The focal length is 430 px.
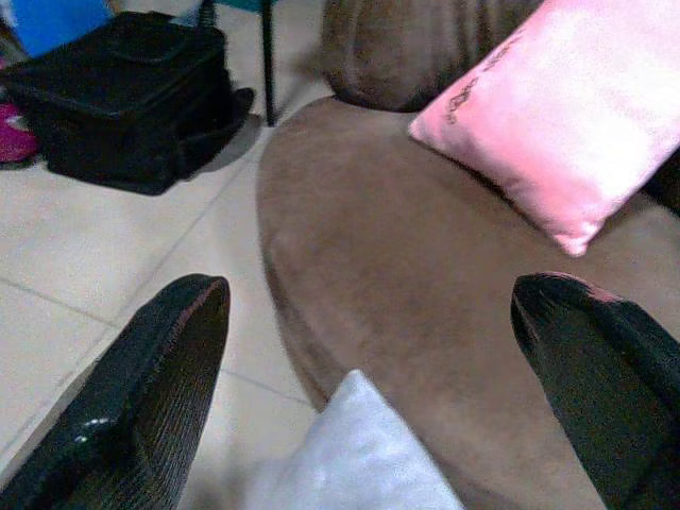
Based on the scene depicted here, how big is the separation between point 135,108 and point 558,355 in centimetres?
100.6

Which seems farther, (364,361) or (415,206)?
(415,206)

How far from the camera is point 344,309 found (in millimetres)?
470

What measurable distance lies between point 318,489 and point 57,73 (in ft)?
3.479

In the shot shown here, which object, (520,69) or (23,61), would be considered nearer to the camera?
(520,69)

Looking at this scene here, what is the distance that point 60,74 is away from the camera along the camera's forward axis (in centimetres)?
98.0

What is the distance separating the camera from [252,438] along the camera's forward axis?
73.9 centimetres

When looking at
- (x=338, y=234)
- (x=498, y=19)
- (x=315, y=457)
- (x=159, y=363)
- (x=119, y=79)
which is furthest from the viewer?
(x=119, y=79)

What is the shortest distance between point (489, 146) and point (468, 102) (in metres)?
0.064

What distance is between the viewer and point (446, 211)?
531mm

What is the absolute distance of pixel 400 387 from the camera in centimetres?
42.7

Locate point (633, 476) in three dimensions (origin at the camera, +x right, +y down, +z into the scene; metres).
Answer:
(0.046, 0.036, 0.068)

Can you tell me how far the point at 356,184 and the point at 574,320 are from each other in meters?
0.494

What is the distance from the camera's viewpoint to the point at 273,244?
539mm

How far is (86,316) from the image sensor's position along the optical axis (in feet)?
2.841

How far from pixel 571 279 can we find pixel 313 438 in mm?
373

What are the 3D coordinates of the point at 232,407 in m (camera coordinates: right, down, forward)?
(-0.192, 0.280, 0.771)

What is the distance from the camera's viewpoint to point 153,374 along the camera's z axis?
6.3 cm

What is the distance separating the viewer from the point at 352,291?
0.477 metres

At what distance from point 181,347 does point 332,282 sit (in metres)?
0.416

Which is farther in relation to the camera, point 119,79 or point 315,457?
point 119,79

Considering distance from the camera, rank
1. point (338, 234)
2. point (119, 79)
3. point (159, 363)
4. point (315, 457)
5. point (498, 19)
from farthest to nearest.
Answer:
point (119, 79) → point (498, 19) → point (338, 234) → point (315, 457) → point (159, 363)

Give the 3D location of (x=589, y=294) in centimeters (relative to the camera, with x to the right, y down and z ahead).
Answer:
(4.6, 0.8, 7.9)
